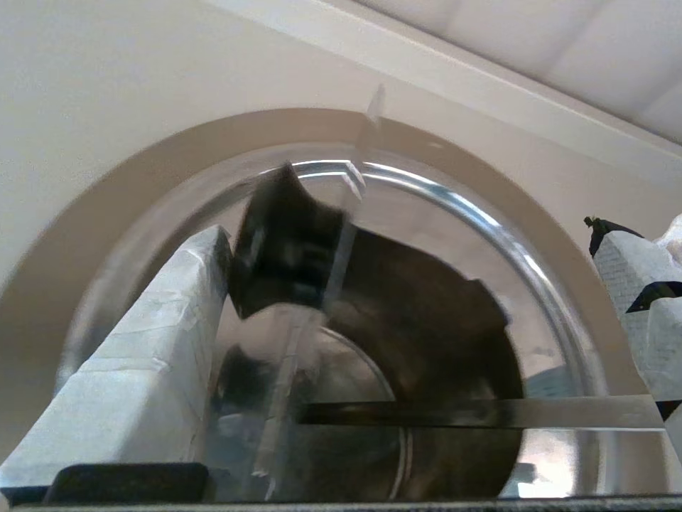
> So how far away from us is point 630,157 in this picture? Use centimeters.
Approximately 30.3cm.
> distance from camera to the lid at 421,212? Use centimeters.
Approximately 24.7cm.
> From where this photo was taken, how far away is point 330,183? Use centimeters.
Approximately 23.7cm.
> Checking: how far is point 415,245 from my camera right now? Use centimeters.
Approximately 23.7cm.
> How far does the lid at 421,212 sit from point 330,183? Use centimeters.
Approximately 5.2cm.
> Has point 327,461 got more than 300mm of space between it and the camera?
No.
